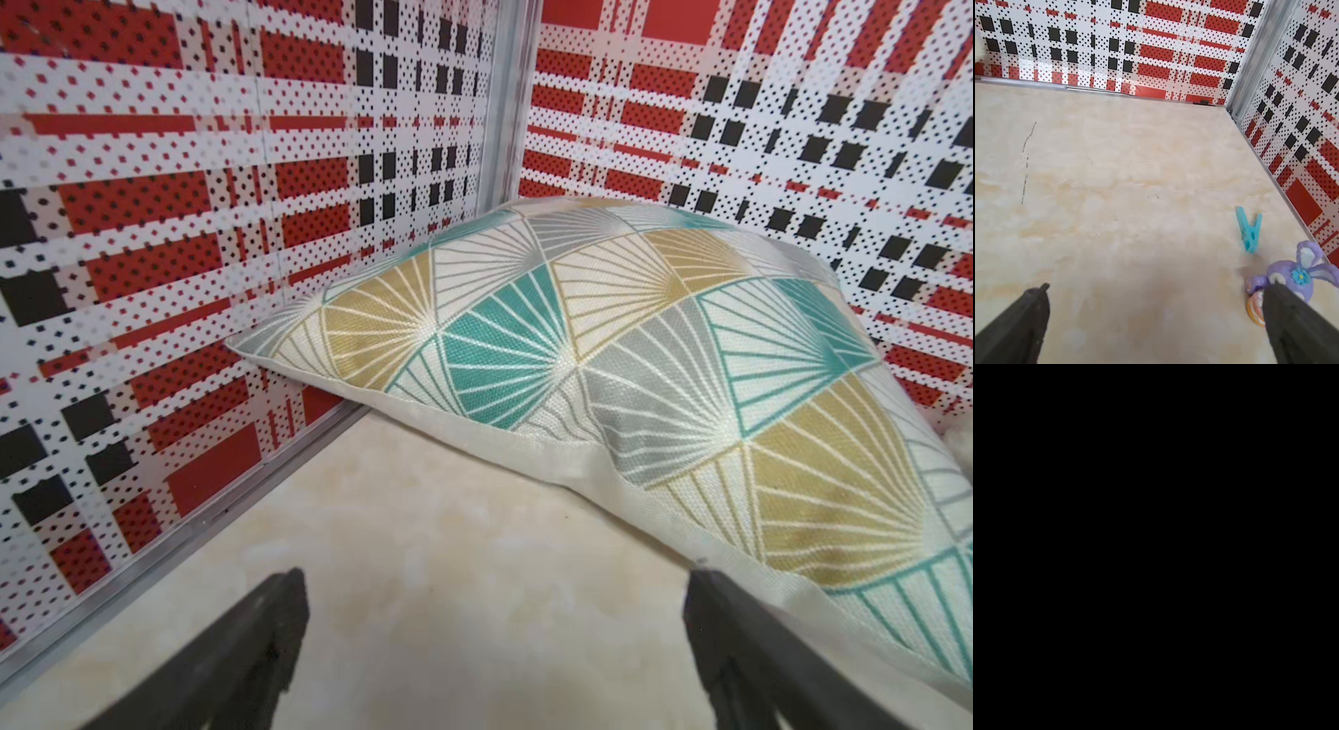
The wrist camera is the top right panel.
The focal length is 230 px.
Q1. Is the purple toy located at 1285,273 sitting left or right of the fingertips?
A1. It's right for the purple toy located at 1285,273.

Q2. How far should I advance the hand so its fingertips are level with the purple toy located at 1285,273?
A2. Around 0.081 metres to go.

